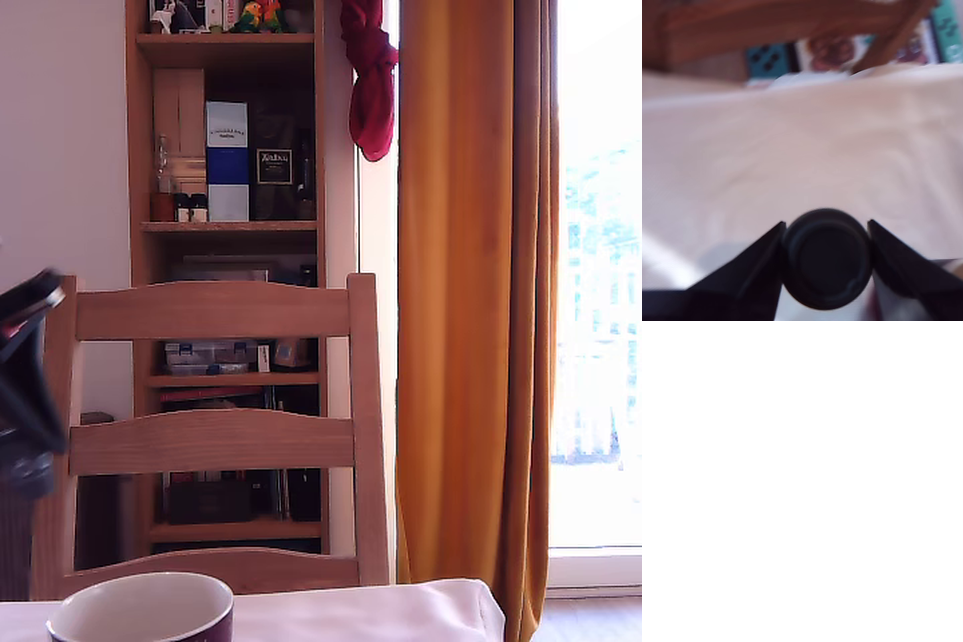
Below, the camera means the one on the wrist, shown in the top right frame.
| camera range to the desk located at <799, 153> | 0.286 m |
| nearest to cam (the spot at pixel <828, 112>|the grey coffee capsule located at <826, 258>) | the grey coffee capsule located at <826, 258> |
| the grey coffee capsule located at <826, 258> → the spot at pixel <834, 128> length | 0.211 m |
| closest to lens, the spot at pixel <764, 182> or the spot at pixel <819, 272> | the spot at pixel <819, 272> |
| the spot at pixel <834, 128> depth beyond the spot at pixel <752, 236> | 0.044 m |
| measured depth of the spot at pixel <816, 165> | 0.288 m |
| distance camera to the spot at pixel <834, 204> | 0.283 m |
